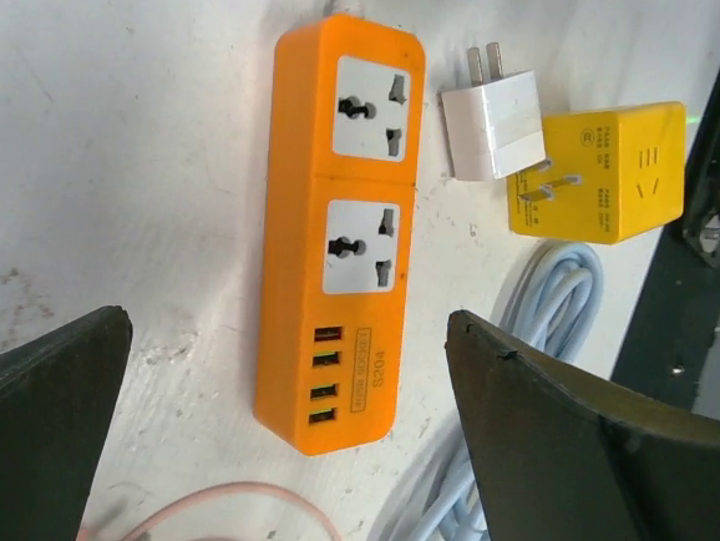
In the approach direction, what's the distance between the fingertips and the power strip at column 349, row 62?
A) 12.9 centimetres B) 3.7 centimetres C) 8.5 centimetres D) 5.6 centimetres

C)

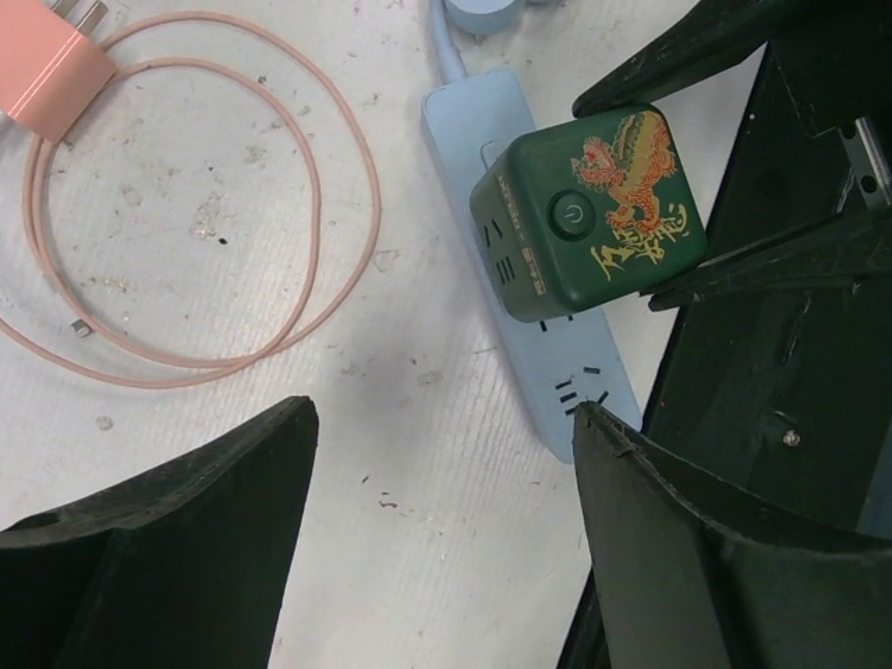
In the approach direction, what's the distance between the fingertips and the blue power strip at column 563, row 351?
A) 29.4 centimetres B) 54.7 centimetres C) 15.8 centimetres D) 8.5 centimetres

D)

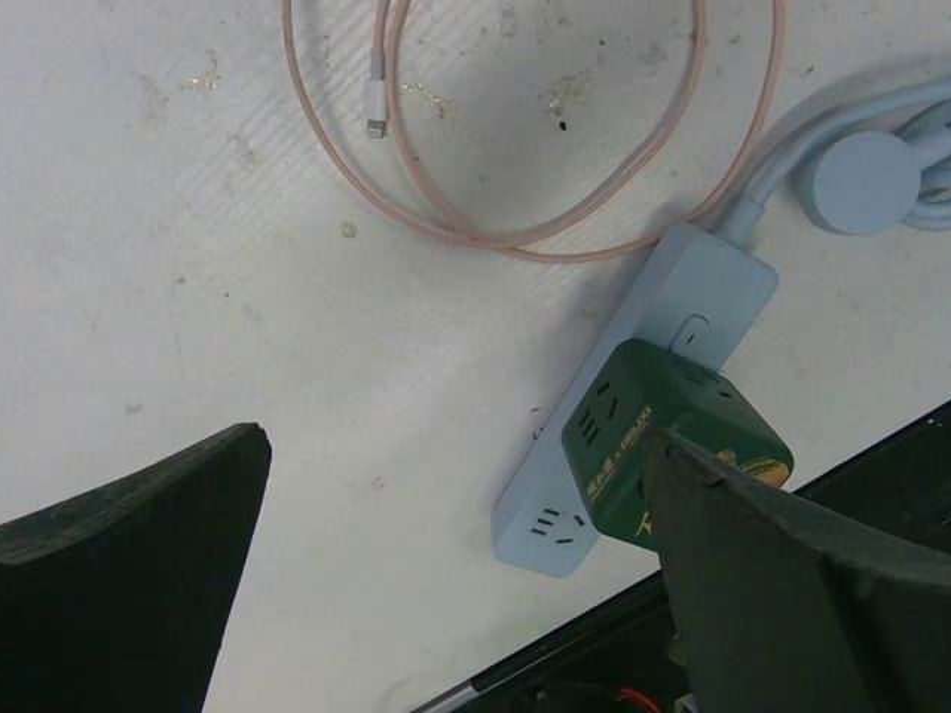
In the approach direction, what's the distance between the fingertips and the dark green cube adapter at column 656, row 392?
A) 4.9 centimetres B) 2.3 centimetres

A)

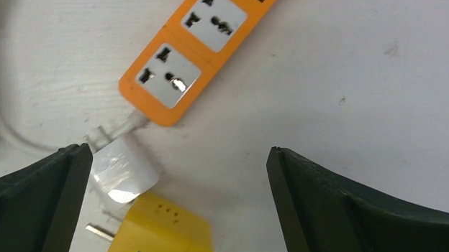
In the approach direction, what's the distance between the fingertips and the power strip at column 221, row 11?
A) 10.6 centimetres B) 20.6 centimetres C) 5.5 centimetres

A)

